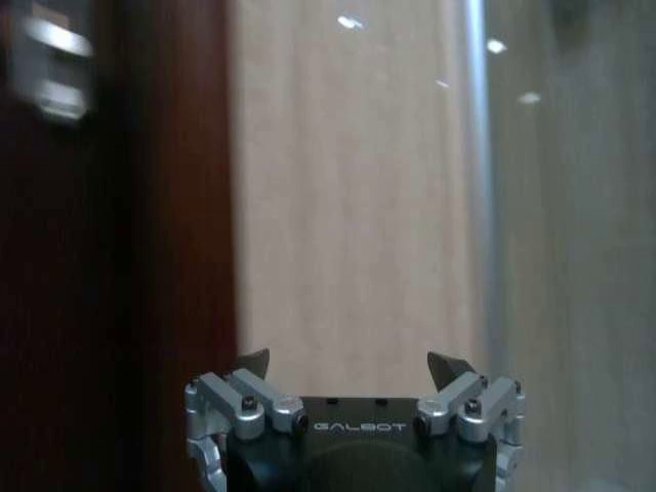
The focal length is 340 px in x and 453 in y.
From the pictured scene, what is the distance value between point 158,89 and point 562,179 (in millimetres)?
633

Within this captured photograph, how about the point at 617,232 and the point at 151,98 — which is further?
the point at 617,232

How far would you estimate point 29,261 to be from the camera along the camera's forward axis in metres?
0.312

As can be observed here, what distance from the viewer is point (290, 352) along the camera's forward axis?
383mm

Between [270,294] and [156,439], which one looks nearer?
[156,439]

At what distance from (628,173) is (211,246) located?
25.15 inches

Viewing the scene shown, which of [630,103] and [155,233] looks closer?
[155,233]

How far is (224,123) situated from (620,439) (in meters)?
0.669

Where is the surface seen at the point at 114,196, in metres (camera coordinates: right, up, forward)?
(-0.230, 0.042, 0.354)

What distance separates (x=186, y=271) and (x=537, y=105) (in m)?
0.638

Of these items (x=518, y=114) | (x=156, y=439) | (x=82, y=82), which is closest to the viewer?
(x=156, y=439)

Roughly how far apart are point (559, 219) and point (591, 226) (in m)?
0.047

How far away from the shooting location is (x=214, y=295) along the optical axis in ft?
1.004

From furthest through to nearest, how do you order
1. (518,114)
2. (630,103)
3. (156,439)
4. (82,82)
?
(518,114), (630,103), (82,82), (156,439)

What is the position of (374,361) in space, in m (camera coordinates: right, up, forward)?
(0.060, -0.118, 0.474)

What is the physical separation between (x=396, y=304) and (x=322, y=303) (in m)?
0.146

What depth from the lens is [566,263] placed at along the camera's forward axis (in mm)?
586

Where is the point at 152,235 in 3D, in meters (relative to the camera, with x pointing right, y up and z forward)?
(-0.166, 0.010, 0.310)

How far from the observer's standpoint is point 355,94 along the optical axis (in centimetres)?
46.5

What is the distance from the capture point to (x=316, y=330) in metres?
0.407

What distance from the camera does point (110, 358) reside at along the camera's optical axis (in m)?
0.348

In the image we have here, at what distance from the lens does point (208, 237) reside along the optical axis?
0.304 metres

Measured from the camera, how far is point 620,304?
54.5 centimetres
